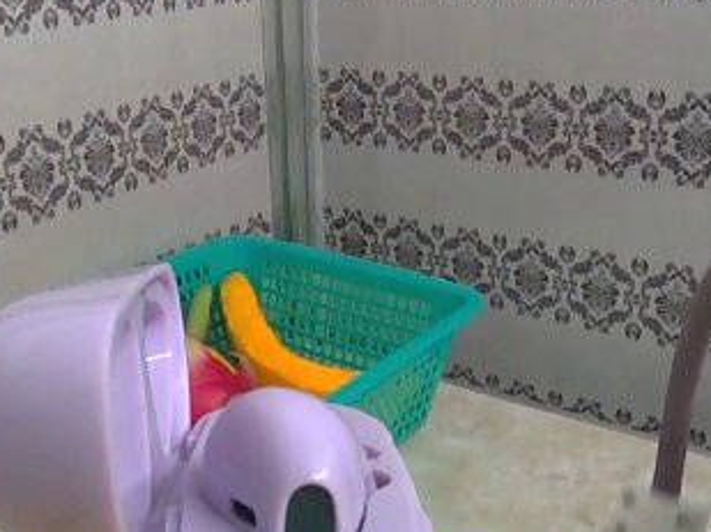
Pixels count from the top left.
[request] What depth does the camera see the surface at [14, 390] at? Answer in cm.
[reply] 6.2 cm
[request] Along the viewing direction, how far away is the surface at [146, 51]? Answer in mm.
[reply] 709 mm
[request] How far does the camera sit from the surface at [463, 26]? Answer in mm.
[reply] 748 mm
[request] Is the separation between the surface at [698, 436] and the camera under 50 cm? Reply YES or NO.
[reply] NO
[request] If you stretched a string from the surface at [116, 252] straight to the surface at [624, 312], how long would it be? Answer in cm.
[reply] 41.3 cm
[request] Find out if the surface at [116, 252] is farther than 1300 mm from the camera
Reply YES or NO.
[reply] NO
